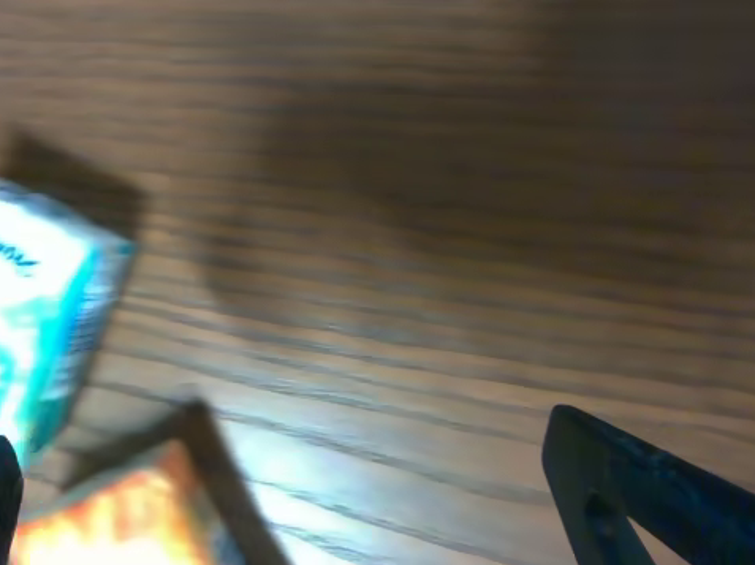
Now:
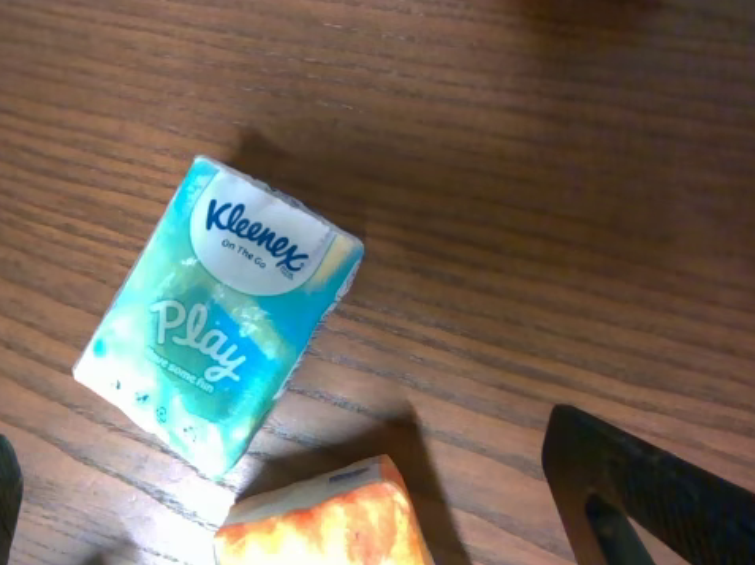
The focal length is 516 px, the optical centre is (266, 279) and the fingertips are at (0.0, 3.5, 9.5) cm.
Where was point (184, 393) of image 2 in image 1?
out of view
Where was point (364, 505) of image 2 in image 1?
[125, 493]
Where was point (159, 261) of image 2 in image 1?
out of view
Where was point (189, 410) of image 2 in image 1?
out of view
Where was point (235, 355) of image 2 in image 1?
out of view
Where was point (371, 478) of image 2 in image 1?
[137, 465]
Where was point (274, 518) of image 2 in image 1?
[53, 512]
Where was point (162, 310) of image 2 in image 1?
out of view
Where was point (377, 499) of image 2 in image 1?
[137, 485]
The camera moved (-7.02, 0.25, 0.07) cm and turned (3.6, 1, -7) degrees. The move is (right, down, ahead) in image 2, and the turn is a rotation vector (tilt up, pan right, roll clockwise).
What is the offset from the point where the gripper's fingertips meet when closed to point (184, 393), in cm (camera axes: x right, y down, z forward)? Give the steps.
Match in image 1: out of view, so can't triangulate
Estimated depth ≈ 13.3 cm
Right of the camera = (x - centre x) × depth / focal length = (184 - 266) × 13.3 / 516 = -2.1 cm
Down from the camera = (y - centre y) × depth / focal length = (393 - 279) × 13.3 / 516 = 2.9 cm
Offset = (right, down, depth) - fingertips = (-2.1, 2.9, 13.3) - (0.0, 3.5, 9.5) = (-2.1, -0.6, 3.8) cm
Between the fingers? no
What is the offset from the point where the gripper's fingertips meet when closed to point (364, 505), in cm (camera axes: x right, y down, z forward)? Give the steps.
Match in image 1: (125, 493)
Lens distortion: small
Without the rotation = (125, 493) rotated by (-3.6, -1, 7) degrees = (83, 513)
Shift in x = 83 - 364 = -281 px
Pixels from centre = 83 - 266 = -183 px
Depth = (focal length × move right - pixels from centre × move ahead) / shift = (516 × (-7.02) - (-183) × 0.07) / (-281) = (-3622.32 - (-12.81)) / (-281) = -3609.51 / (-281) = 12.8 cm
Right of the camera = (x - centre x) × depth / focal length = (364 - 266) × 12.8 / 516 = 2.4 cm
Down from the camera = (y - centre y) × depth / focal length = (505 - 279) × 12.8 / 516 = 5.6 cm
Offset = (right, down, depth) - fingertips = (2.4, 5.6, 12.8) - (0.0, 3.5, 9.5) = (2.4, 2.1, 3.3) cm
Between the fingers? no
